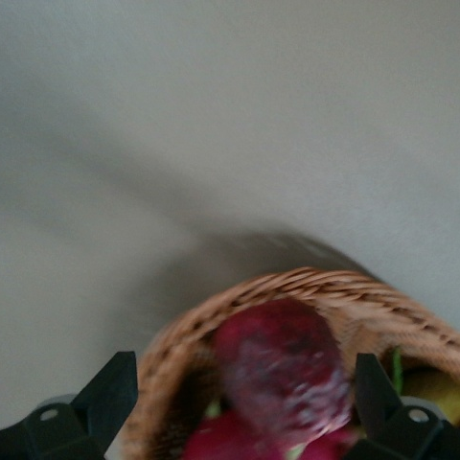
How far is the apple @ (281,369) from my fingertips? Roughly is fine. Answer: 45mm.
